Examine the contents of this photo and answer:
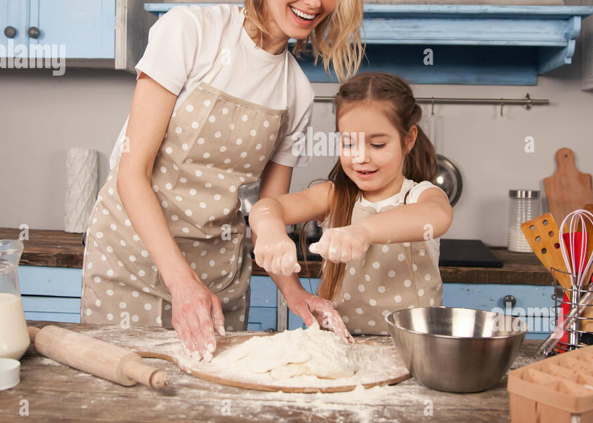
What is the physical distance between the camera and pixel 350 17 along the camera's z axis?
133 cm

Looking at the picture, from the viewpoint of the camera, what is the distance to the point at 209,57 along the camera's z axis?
4.33ft

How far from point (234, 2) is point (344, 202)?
1151 millimetres

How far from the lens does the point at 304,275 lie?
2071mm

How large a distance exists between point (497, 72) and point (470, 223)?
2.09 feet

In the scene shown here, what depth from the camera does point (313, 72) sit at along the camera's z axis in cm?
254

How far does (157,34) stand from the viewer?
50.0 inches

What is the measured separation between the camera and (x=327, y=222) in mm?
1434

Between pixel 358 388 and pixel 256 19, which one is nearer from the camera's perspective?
pixel 358 388

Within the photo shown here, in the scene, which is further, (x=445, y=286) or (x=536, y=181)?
(x=536, y=181)

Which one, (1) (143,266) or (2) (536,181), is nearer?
(1) (143,266)

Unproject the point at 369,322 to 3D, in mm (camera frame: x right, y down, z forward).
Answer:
(160, 242, 1359)

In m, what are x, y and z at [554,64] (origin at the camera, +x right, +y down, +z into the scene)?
(0.95, -0.54, 2.22)

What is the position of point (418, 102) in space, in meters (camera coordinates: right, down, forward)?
(0.51, -0.45, 2.51)

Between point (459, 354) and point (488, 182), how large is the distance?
6.20 feet

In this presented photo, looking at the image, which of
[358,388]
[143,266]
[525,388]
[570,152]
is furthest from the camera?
[570,152]

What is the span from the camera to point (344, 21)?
1.34 meters

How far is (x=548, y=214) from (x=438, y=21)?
4.10 ft

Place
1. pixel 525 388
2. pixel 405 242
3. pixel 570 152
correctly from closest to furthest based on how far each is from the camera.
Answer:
1. pixel 525 388
2. pixel 405 242
3. pixel 570 152

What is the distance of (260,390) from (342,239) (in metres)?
0.24

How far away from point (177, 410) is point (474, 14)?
1753 mm

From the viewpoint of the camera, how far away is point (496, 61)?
2.48 metres

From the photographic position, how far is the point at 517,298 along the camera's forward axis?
6.59 feet
